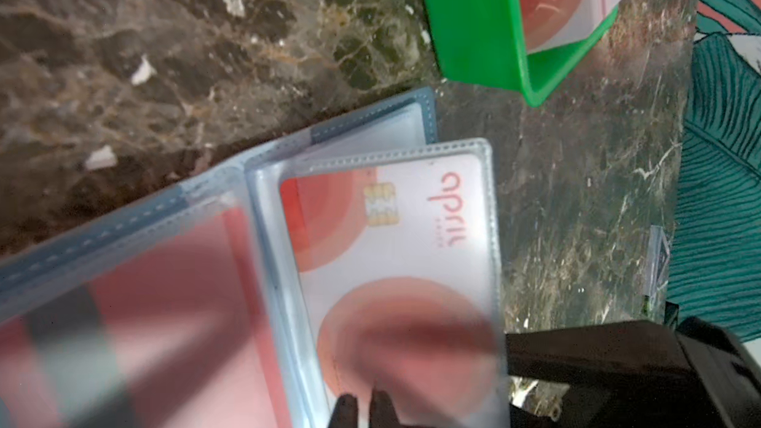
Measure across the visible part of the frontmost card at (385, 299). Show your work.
Physical span ≈ 5.5 cm
Edges: (305, 307), (498, 288)
Span in pixels = √((498 − 305)² + (307 − 288)²) = 194 px
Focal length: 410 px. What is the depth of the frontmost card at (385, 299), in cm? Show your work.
Depth = focal length × physical span / span in pixels = 410 × 5.5 / 194 = 11.6 cm
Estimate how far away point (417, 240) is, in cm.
10.5
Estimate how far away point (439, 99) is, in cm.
16.8
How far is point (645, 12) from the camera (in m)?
0.35
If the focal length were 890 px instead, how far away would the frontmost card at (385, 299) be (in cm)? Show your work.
Depth = focal length × physical span / span in pixels = 890 × 5.5 / 194 = 25.2 cm
